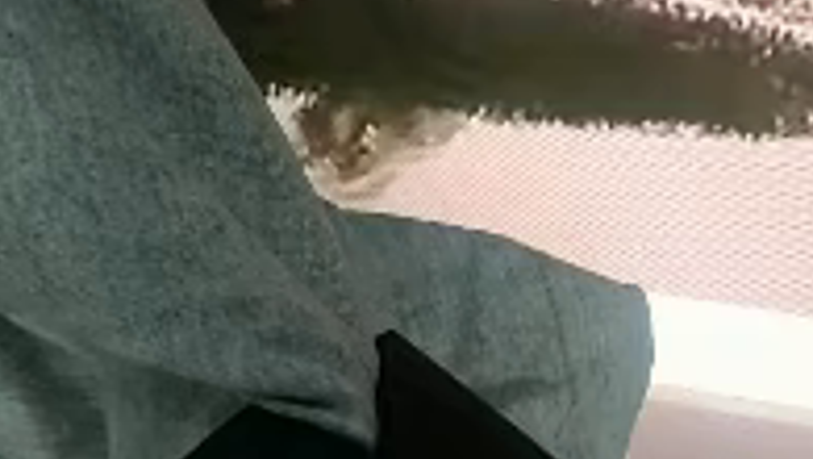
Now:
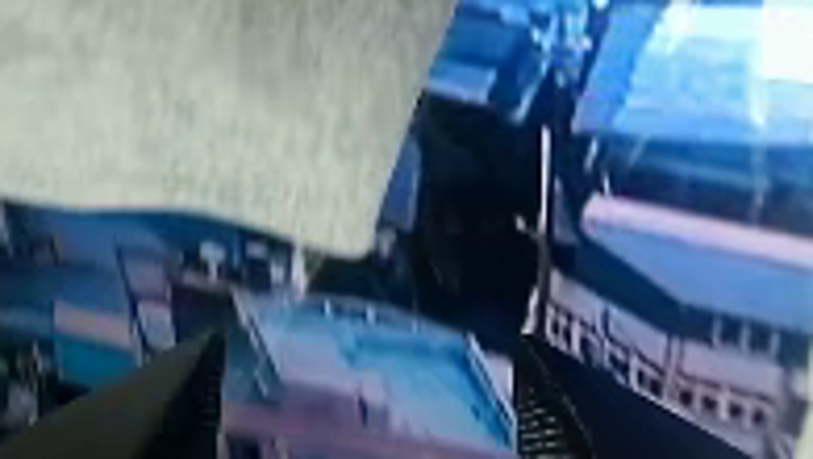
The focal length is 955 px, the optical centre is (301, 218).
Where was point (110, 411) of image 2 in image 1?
on the gripper
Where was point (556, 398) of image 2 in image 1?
on the gripper
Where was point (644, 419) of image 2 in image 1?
on the gripper
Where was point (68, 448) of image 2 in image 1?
on the gripper
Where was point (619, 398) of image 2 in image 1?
on the gripper
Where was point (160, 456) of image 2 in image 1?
on the gripper
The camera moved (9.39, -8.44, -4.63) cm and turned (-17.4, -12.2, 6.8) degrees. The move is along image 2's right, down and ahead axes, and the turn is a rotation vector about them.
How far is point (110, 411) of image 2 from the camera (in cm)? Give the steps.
In image 1: it moves with the camera, so can't triangulate
Estimated depth: about 12.8 cm
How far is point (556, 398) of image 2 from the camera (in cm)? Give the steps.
In image 1: it moves with the camera, so can't triangulate
Estimated depth: about 14.6 cm
